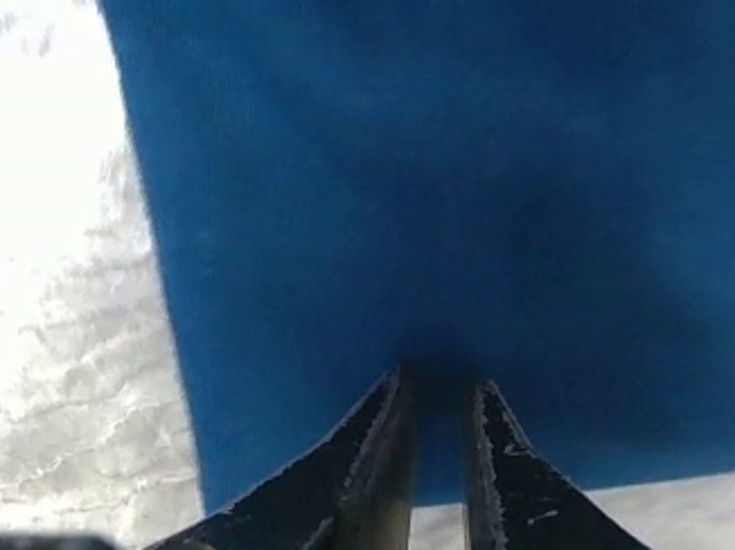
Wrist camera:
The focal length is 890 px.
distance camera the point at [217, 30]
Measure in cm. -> 12.8 centimetres
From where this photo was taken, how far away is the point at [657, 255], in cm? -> 15.1 centimetres
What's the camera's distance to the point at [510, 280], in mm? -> 152 millimetres
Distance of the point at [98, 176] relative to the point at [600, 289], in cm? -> 8.5 centimetres
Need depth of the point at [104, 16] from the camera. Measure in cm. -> 12.8 centimetres
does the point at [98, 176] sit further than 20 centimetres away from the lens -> no
